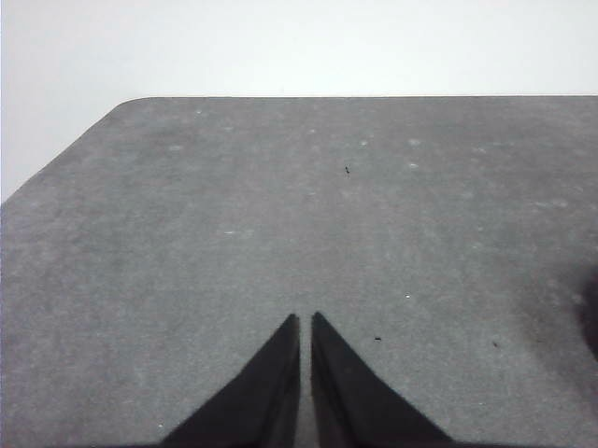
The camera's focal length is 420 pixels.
Find the depth of the spot at (95, 21). No need to be exact. Answer in a sentence. The spot at (95, 21) sits about 64 centimeters away.
Find the depth of the spot at (521, 409). No need to be exact. Answer in a sentence. The spot at (521, 409) sits about 23 centimeters away.
Find the depth of the spot at (428, 359). No need to be exact. Answer in a sentence. The spot at (428, 359) sits about 26 centimeters away.
Find the depth of the spot at (334, 413). No need to be exact. Answer in a sentence. The spot at (334, 413) sits about 8 centimeters away.
Find the depth of the spot at (59, 289). No need to be exact. Answer in a sentence. The spot at (59, 289) sits about 31 centimeters away.
Find the depth of the spot at (92, 196). No need to be exact. Answer in a sentence. The spot at (92, 196) sits about 43 centimeters away.
Is the camera more than 20 centimeters away from the spot at (160, 228)? yes
need distance the spot at (521, 409) to the spot at (59, 289)
No need to be exact. Answer in a sentence. I get 31 centimeters.
